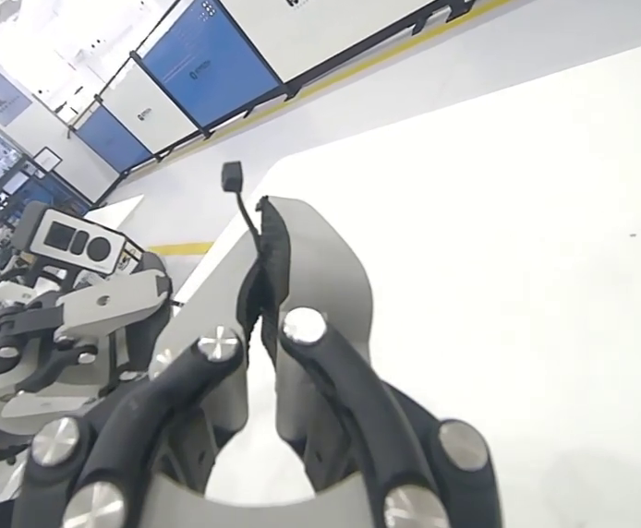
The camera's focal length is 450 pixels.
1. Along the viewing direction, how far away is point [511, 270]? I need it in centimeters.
33.3 centimeters.
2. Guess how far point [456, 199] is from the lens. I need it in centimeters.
41.6 centimeters or so.
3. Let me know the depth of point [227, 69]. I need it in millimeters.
3175 millimeters.
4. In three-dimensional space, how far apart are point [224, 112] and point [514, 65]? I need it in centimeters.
It's about 255.5 centimeters.
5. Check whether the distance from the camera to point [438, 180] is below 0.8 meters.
yes
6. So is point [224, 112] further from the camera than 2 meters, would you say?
yes
